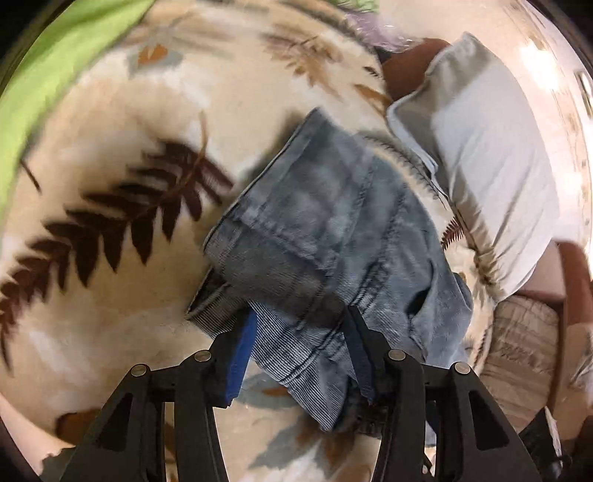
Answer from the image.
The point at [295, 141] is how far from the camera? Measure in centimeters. approx. 14.8 cm
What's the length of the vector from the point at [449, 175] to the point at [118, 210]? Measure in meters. approx. 0.448 m
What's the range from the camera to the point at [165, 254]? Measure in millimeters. approx. 107 mm
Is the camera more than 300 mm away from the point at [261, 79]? nope
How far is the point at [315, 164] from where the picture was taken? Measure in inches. approx. 5.7 in
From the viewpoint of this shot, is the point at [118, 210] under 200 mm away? yep
